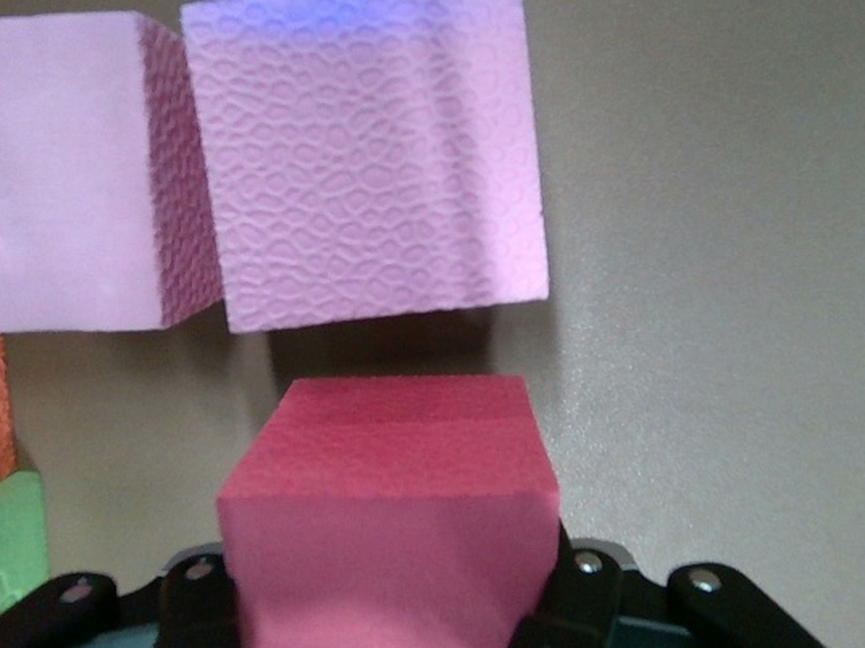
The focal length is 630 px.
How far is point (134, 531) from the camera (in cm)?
18.8
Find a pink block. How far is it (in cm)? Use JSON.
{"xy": [388, 511], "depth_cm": 9.9}
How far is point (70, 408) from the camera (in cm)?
18.3
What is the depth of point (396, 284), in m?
0.11
